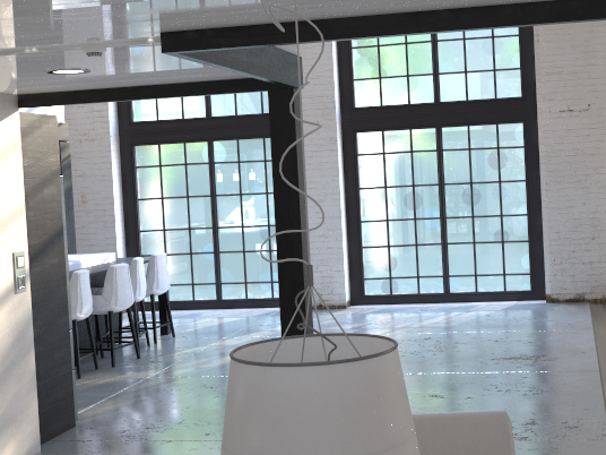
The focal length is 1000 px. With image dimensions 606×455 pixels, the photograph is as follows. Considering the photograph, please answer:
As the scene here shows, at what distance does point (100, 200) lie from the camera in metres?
13.4

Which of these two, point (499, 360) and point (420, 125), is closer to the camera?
point (499, 360)

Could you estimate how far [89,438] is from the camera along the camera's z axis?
6864 mm

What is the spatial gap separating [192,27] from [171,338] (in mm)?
7314

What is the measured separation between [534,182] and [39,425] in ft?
24.1

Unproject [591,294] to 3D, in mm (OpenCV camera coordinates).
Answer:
(3455, 807, 11790)

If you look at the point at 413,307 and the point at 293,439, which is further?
the point at 413,307

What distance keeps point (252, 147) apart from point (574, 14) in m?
9.57

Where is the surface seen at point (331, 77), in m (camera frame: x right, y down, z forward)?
(0.36, -1.86, 12.44)

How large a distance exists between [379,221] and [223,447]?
10848 mm

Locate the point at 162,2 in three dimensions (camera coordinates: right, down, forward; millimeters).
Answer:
(-476, -763, 3437)

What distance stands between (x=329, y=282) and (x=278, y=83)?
282 inches

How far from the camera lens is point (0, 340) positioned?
20.4 feet

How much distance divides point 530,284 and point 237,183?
3.99 metres

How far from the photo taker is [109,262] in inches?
428

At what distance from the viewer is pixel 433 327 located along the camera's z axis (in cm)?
1060

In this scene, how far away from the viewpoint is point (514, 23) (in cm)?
374

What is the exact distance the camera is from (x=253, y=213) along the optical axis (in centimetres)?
1316

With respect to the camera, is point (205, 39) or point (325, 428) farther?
point (205, 39)

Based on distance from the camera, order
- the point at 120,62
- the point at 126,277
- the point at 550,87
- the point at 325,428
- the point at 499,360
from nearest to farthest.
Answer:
1. the point at 325,428
2. the point at 120,62
3. the point at 499,360
4. the point at 126,277
5. the point at 550,87

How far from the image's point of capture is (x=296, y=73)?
593 centimetres

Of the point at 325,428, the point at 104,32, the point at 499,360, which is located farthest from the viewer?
the point at 499,360

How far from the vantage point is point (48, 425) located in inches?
271
